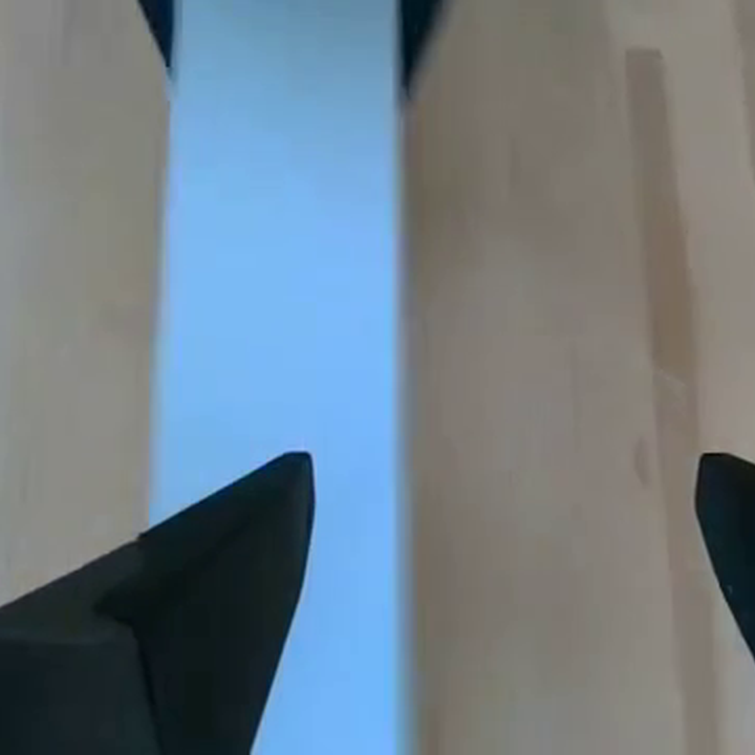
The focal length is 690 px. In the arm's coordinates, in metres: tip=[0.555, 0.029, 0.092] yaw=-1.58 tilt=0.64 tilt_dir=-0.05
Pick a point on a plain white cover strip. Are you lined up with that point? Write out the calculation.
Plain white cover strip: at (279, 269)
Going straight down, the gripper lands at: (474, 531)
Offset right in the image ≈ -0.046 m
Offset up in the image ≈ 0.051 m
Image right, in the arm's axes = (cos(yaw), sin(yaw)) = (cos(-1.58), sin(-1.58)) = (-0.009, -1.000)
Image up, in the arm's axes = (-sin(yaw), cos(yaw)) = (1.000, -0.009)
Move = offset right × image right + offset up × image up = -0.046 × (-0.009, -1.000) + 0.051 × (1.000, -0.009) = (0.051, 0.046) m
Target = tip + move = (0.555, 0.029) + (0.051, 0.046) = (0.606, 0.075) m
Length of the move = √(0.051² + 0.046²) = 0.069 m
Lined up (within 0.02 m)? 0.069 ≥ 0.02, so no
